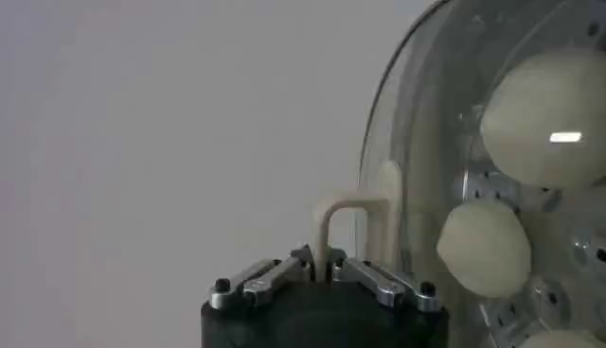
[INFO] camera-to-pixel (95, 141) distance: 22.4 in
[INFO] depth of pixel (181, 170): 23.7 in
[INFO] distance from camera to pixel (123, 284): 24.0 in
